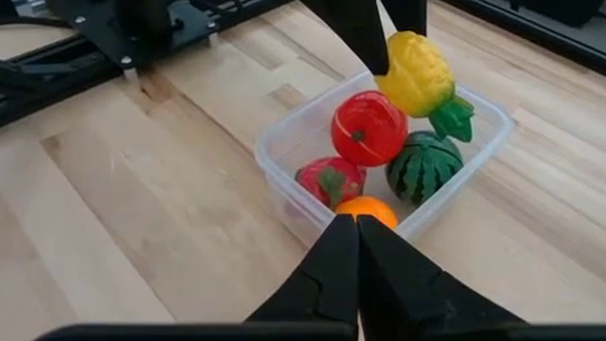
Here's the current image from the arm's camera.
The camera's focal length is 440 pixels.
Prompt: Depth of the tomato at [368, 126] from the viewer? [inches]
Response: 12.4 in

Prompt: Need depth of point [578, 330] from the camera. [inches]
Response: 1.4 in

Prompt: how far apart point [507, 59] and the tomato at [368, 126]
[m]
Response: 0.305 m

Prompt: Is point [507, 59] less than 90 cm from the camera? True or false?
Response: true

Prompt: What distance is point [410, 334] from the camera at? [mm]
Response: 68 mm

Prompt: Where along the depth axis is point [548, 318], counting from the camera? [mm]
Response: 305 mm

